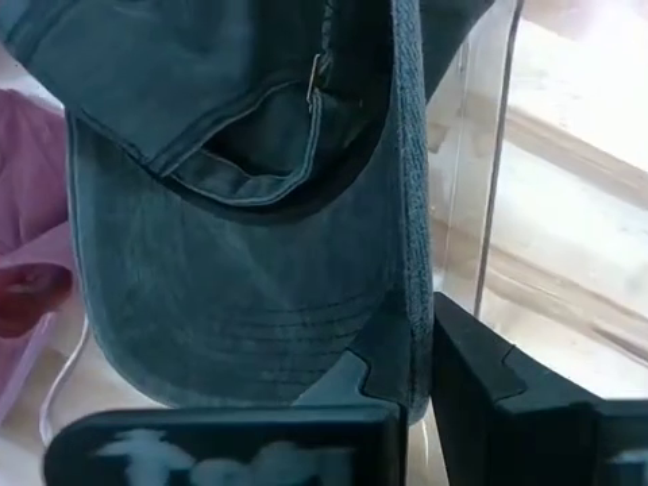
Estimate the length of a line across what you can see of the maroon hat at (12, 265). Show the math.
Actual span ≈ 19.3 cm
Edge pixels: (12, 92), (12, 402)
Span in pixels = 402 - 92 = 310 px
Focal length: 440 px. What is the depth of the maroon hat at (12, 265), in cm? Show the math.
Distance from the camera = focal length * actual span / span in pixels = 440 * 19.3 / 310 = 27.4 cm
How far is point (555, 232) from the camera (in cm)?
25.3
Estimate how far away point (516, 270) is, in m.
0.257
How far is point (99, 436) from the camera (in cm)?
3.4
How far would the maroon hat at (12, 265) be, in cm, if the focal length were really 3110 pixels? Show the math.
Distance from the camera = focal length * actual span / span in pixels = 3110 * 19.3 / 310 = 193.6 cm
